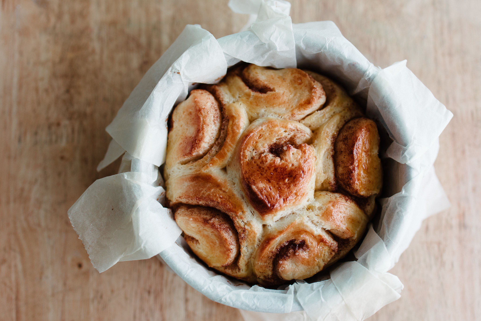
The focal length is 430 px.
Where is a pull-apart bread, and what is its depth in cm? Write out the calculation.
Pixel: (272, 173)
Edge pixels: (218, 85), (327, 264)
Size in pixels = √((327 - 218)² + (264 - 85)²) = 210 px
Real size ≈ 19.0 cm
Distance from the camera = focal length × real size / size in pixels = 430 × 19.0 / 210 = 38.9 cm
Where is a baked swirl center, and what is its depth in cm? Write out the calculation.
Pixel: (276, 164)
Edge pixels: (273, 212), (278, 120)
Size in pixels = √((278 - 273)² + (212 - 120)²) = 92 px
Real size ≈ 8.0 cm
Distance from the camera = focal length × real size / size in pixels = 430 × 8.0 / 92 = 37.4 cm
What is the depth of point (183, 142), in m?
0.390
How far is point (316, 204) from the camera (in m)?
0.379
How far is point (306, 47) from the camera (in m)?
0.387
